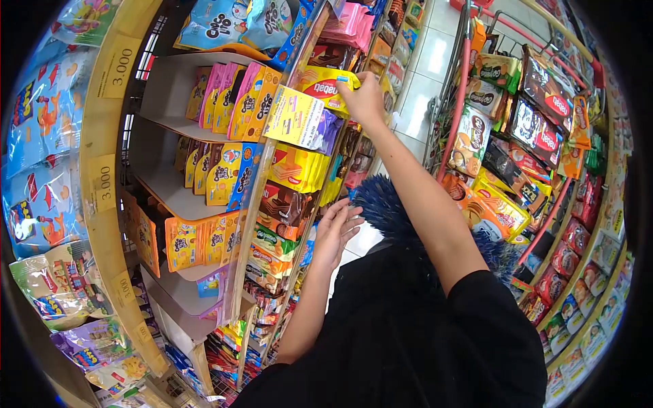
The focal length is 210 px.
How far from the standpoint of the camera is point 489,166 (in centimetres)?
32.1

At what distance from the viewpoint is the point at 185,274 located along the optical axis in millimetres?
285

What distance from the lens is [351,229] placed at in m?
0.416

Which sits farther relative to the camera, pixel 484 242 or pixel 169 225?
pixel 484 242

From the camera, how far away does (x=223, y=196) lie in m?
0.311

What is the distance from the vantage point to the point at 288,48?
0.230 meters

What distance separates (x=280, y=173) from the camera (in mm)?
445

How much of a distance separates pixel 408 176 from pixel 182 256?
37.4 centimetres

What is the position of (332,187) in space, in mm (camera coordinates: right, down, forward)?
(47, -60, 758)

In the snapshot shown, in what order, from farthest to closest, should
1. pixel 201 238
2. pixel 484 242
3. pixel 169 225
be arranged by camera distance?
1. pixel 484 242
2. pixel 201 238
3. pixel 169 225

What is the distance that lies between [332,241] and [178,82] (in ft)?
1.408

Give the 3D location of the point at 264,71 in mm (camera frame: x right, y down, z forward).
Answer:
(-74, -178, 232)

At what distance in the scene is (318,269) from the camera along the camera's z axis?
1.178 feet

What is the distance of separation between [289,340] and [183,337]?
288mm

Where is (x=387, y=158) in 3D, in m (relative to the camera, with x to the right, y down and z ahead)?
(0.105, -0.069, 0.305)

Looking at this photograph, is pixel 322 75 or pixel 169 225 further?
pixel 322 75

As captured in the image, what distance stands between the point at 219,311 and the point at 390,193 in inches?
17.49

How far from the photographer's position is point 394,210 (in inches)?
15.42

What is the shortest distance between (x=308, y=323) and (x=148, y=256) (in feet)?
1.021

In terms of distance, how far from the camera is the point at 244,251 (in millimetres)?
378

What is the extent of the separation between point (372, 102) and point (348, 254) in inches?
44.23

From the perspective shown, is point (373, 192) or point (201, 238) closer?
point (201, 238)

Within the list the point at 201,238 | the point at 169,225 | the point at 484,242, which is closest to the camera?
the point at 169,225
